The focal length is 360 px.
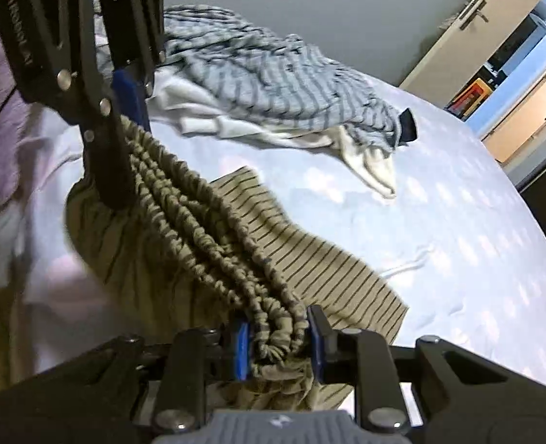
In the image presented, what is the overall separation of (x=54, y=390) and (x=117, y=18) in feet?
0.496

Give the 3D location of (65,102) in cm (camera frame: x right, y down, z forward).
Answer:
(-7.4, -4.3, 10.8)

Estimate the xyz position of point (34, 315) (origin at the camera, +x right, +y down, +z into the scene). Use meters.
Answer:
(-0.203, 0.078, 0.249)

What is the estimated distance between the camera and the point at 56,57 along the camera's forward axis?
96mm

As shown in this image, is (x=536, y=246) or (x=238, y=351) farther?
(x=536, y=246)

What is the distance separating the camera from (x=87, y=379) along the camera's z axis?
6.6 cm

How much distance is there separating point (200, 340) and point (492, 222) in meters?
1.062

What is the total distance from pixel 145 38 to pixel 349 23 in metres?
1.793

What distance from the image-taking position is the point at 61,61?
9.9 centimetres

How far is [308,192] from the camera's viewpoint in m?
0.538

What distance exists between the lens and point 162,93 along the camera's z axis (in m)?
0.447

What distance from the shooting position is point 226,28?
54.2cm

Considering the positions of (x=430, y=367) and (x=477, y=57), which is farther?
(x=477, y=57)

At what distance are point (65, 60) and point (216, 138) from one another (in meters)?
0.414

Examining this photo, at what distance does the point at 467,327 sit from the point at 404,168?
15.40 inches

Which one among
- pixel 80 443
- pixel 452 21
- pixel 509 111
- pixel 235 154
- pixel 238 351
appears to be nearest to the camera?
pixel 80 443

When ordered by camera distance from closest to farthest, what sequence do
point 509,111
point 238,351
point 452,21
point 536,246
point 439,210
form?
point 238,351
point 439,210
point 536,246
point 452,21
point 509,111

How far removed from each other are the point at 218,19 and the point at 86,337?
1.800 feet

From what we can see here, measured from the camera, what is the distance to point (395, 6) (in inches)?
61.03

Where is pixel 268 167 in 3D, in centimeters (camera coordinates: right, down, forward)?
(-0.7, -8.1, 52.8)

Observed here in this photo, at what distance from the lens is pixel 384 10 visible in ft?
5.132

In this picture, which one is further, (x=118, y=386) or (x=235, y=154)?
(x=235, y=154)

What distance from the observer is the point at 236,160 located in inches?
19.81
